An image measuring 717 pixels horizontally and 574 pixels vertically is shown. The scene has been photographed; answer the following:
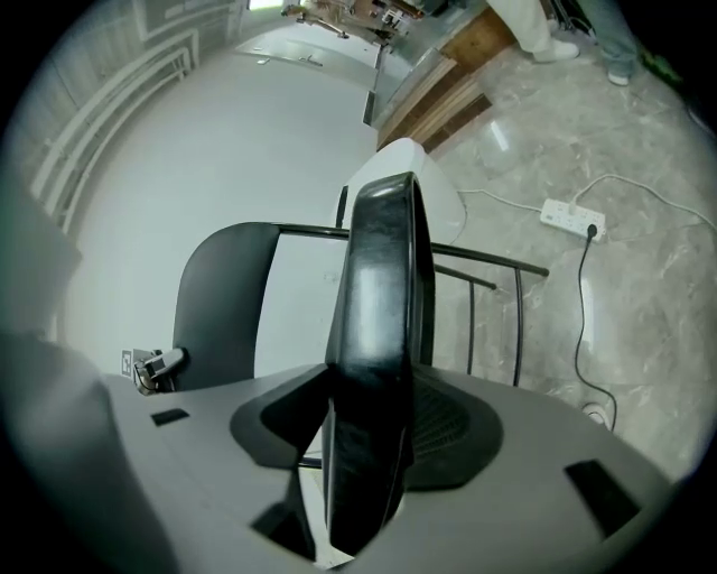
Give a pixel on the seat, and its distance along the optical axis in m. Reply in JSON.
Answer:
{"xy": [294, 308], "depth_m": 0.968}

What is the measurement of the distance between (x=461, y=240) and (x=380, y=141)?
53.49 inches

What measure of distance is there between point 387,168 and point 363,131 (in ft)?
4.39

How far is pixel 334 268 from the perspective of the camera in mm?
1106

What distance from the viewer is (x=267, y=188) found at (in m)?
0.94

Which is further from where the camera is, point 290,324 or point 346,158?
point 346,158

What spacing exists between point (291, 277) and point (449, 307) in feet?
2.90

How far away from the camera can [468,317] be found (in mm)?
661

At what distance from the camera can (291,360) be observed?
0.93m

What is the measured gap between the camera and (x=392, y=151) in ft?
1.83

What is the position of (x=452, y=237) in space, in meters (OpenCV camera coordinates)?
(0.457, -0.253, 0.780)

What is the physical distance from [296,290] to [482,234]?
1.02 meters

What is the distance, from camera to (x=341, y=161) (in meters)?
1.20

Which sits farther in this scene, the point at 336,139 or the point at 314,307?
the point at 336,139

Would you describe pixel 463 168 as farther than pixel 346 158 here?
No

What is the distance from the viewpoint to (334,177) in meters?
1.16

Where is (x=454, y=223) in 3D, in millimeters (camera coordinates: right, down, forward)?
(436, -298, 713)

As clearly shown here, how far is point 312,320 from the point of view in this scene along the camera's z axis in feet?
3.32
